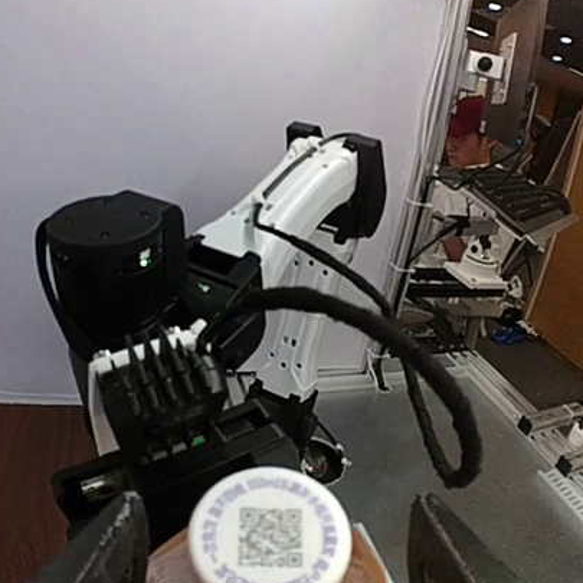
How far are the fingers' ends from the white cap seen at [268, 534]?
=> Estimated at 1.8 centimetres.
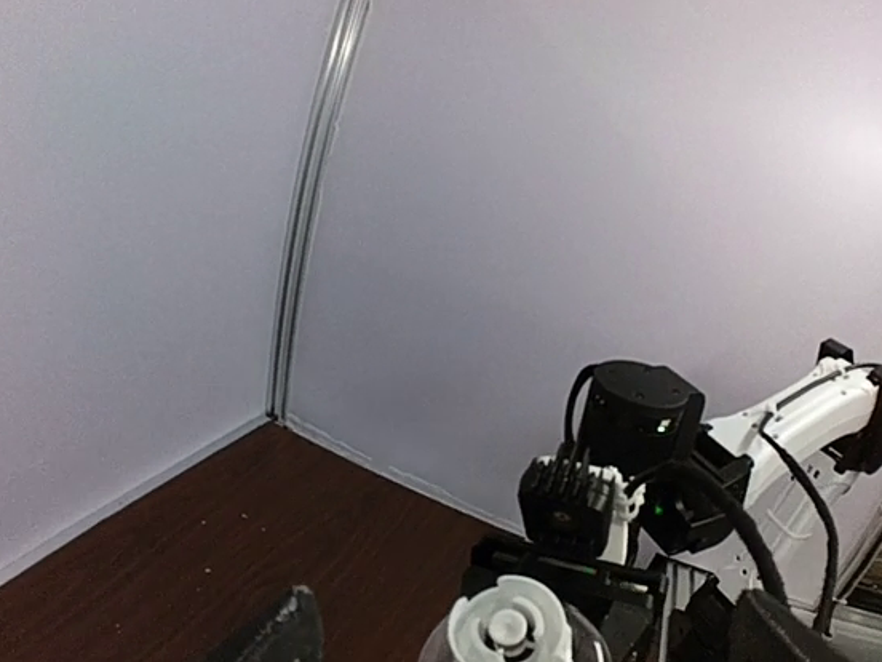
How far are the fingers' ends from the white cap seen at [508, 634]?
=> Estimated at 4.1 centimetres.
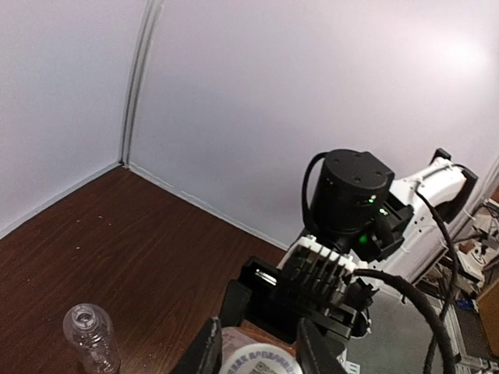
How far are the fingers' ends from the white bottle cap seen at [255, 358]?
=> Estimated at 1.7 centimetres.
